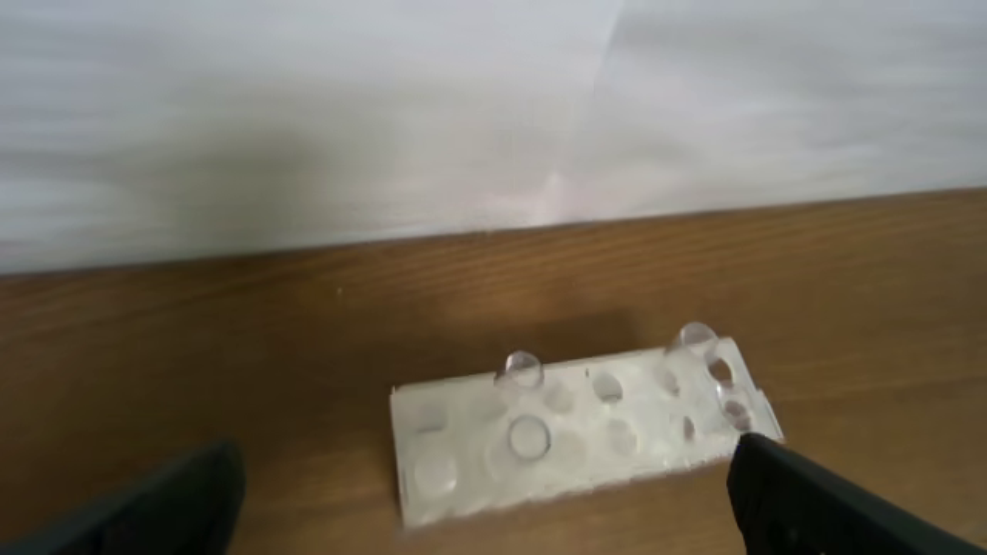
The side-to-side move that centers the gripper on the rack at (579, 437) is 4 cm right.
Counting only the direction the gripper points, the rack at (579, 437) is ahead of the jaw tips by 11 cm.
